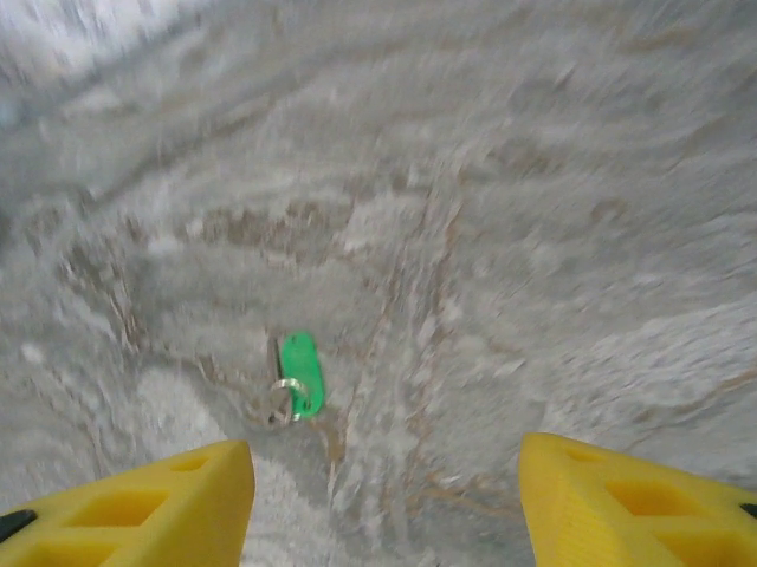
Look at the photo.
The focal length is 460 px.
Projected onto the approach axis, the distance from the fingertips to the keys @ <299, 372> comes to 14.8 cm.
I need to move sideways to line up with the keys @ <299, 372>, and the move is 4.6 cm to the left.
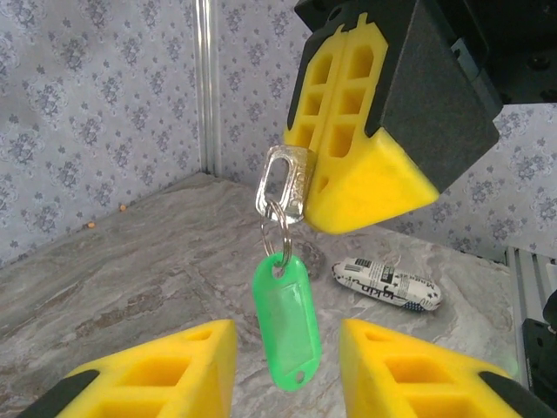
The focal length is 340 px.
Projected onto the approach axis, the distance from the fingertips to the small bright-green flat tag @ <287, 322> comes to 1.6 cm.
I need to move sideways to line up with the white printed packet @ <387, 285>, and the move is 14.7 cm to the right.
